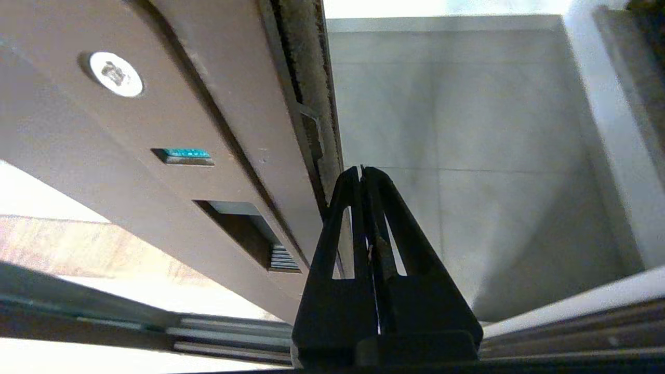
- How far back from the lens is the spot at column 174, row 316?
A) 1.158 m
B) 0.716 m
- A
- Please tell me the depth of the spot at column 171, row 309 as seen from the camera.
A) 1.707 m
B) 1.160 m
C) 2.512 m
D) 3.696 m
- B
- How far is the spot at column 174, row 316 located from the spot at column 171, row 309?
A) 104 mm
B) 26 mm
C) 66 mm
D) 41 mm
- B
